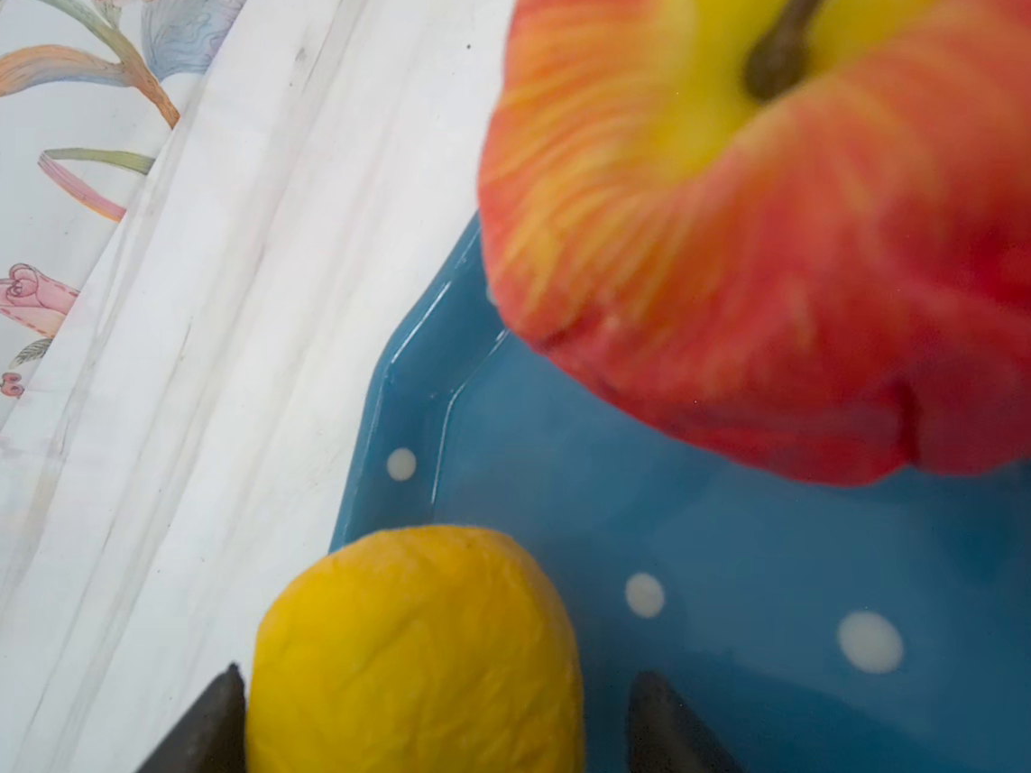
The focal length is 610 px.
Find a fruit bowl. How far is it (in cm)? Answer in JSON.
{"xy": [998, 669], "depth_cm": 7.6}
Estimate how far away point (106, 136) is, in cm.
36.1
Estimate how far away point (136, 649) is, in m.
0.239
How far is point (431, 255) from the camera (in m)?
0.174
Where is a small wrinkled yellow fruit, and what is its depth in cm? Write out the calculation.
Position in the image: (414, 685)
Opposite edges: (247, 723), (583, 723)
Size in pixels = 583 - 247 = 336 px
Actual size ≈ 4.5 cm
Distance from the camera = focal length × actual size / size in pixels = 610 × 4.5 / 336 = 8.2 cm
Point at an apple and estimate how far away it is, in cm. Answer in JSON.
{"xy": [901, 128], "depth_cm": 4.1}
